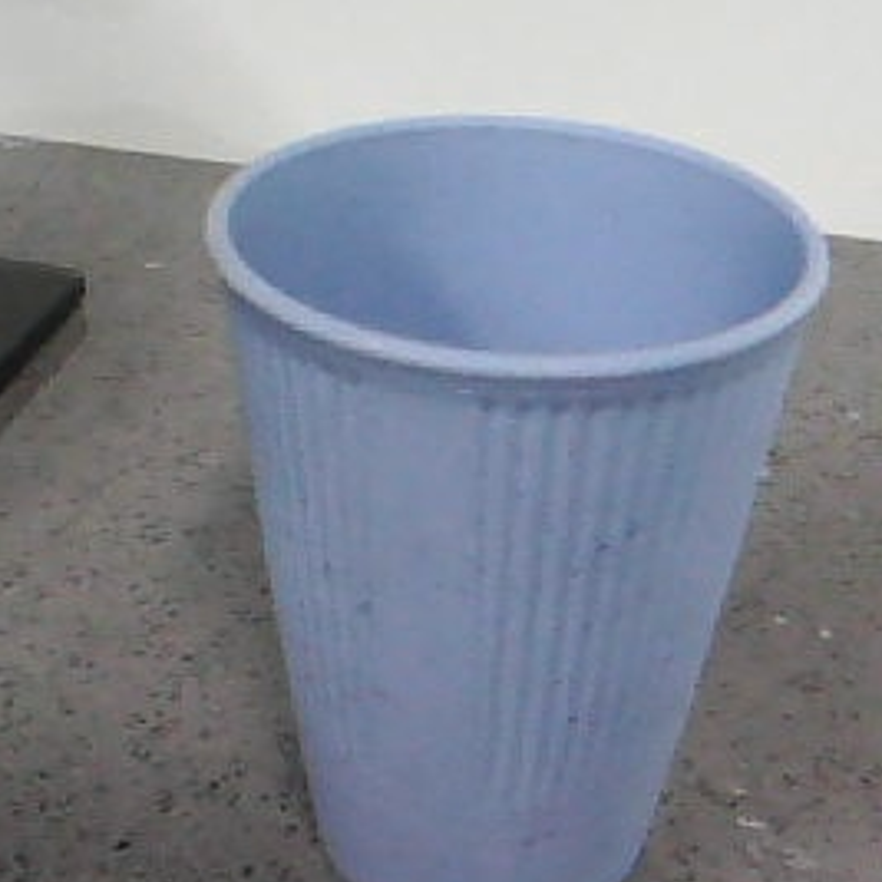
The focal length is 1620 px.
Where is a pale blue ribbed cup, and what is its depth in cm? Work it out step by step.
Position in the image: (520, 328)
Edges: (494, 119), (630, 870)
Apparent size = √((630 - 494)² + (870 - 119)²) = 763 px
Physical size ≈ 11.9 cm
Depth = focal length · physical size / apparent size = 1620 · 11.9 / 763 = 25.3 cm
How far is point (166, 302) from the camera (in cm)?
42.9
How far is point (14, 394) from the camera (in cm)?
38.5
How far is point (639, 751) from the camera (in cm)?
23.2
